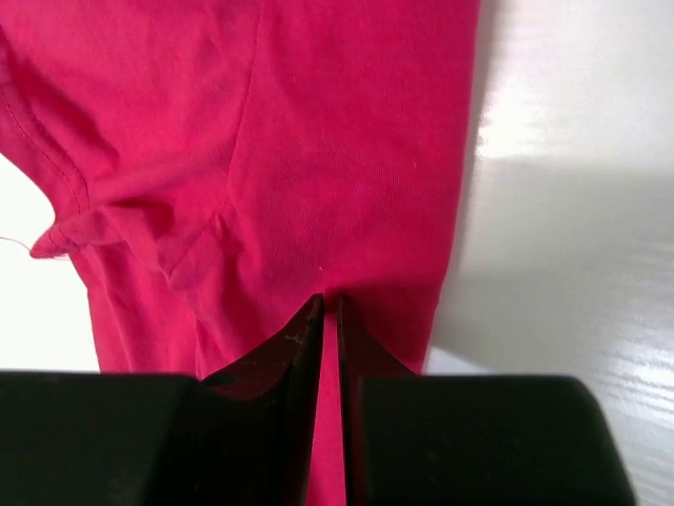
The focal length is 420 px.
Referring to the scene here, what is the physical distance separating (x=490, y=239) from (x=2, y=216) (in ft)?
0.940

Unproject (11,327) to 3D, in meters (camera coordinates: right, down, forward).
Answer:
(-0.243, 0.056, 0.296)

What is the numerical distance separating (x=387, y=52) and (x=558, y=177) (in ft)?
0.186

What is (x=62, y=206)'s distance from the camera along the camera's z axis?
193 mm

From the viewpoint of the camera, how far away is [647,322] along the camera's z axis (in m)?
0.107

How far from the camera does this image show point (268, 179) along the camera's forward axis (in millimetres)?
135

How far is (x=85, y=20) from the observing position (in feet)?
0.505

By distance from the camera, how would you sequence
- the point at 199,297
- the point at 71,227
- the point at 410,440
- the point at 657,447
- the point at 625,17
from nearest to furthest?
the point at 410,440, the point at 625,17, the point at 657,447, the point at 199,297, the point at 71,227

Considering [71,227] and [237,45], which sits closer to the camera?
[237,45]

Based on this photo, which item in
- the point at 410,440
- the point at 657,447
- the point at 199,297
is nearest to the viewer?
the point at 410,440

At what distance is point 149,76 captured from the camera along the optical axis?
15.0cm

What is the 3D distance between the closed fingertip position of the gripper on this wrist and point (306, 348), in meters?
0.052

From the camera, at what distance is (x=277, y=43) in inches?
4.85

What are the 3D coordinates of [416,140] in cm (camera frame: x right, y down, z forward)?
(2.0, -3.1, 11.8)

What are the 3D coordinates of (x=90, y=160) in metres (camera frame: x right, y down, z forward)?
(-0.112, -0.039, 0.179)

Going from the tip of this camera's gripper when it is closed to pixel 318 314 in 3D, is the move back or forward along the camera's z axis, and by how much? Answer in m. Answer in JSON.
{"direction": "back", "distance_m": 0.025}

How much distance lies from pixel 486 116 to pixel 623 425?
3.81 inches

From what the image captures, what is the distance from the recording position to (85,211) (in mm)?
180

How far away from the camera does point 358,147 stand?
0.123 metres

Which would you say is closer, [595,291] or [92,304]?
[595,291]

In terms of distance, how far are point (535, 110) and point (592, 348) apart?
6.8cm

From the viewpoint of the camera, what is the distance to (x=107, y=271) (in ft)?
0.623

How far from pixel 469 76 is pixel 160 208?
0.124 meters

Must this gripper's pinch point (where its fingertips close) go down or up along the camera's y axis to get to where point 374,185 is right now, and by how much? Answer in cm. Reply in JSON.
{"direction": "up", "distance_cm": 3.8}

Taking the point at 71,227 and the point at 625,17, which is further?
the point at 71,227

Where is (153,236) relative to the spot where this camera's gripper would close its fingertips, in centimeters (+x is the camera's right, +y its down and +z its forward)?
(-7.0, -2.4, 1.3)
